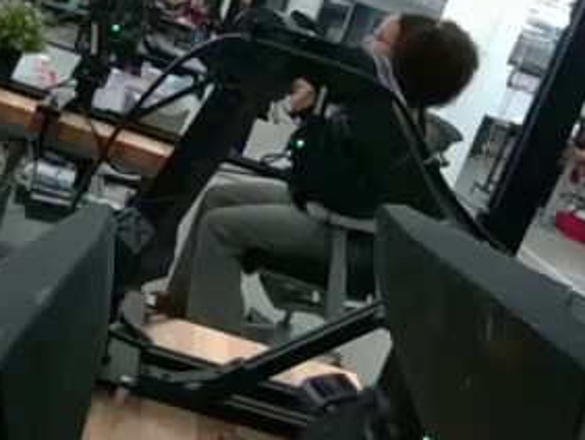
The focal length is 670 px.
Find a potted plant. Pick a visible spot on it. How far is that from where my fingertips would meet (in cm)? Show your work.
Where the fingertips would meet: at (257, 239), depth ≈ 11.0 cm
Potted plant: at (13, 23), depth ≈ 195.2 cm
Forward = object depth − fingertip depth = 195.2 − 11.0 = 184.2 cm
Right of the fingertips ≈ -53.8 cm
Down from the fingertips ≈ -30.3 cm
Distance = √(forward² + right² + down²) = √(184.2² + (-53.8)² + (-30.3)²) = 194.3 cm
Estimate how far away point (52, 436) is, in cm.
7.0
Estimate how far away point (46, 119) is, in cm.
174.4
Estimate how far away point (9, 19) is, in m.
1.951
